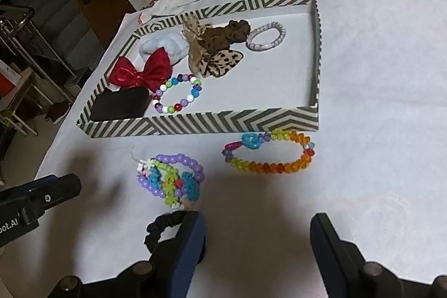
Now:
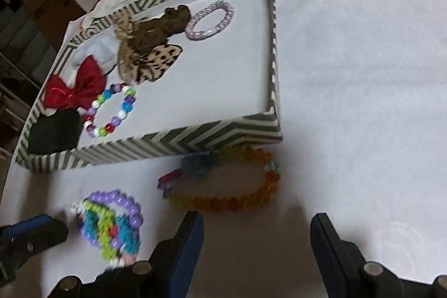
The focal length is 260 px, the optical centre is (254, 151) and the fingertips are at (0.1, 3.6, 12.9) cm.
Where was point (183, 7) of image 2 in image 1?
[244, 22]
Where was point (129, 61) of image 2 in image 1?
[201, 58]
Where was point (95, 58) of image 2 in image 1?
[166, 50]
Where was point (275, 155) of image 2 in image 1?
[312, 139]
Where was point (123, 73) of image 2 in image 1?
[193, 67]
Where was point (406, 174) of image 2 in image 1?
[401, 164]
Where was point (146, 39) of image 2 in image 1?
[213, 43]
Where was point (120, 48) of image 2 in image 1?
[191, 46]
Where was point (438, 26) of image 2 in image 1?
[443, 62]
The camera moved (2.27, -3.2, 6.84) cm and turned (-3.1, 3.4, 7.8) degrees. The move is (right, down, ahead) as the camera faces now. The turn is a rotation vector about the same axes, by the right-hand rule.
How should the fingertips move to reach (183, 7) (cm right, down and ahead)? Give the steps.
In image 1: (244, 22)
Lens distortion: too large to triangulate
Estimated depth ≈ 26.3 cm
Right of the camera ≈ -8.3 cm
Down from the camera ≈ -16.9 cm
From the fingertips = (right, down, depth) - fingertips = (-8.3, -16.9, 26.3) - (0.1, 3.6, 12.9) = (-8.4, -20.5, 13.4) cm
Would closing now pinch that exact spot? no
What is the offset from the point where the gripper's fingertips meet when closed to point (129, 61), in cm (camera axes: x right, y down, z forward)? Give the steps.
In image 1: (201, 58)
Lens distortion: too large to triangulate
Estimated depth ≈ 22.0 cm
Right of the camera ≈ -12.1 cm
Down from the camera ≈ -8.8 cm
From the fingertips = (right, down, depth) - fingertips = (-12.1, -8.8, 22.0) - (0.1, 3.6, 12.9) = (-12.2, -12.4, 9.1) cm
Would closing now pinch that exact spot? no
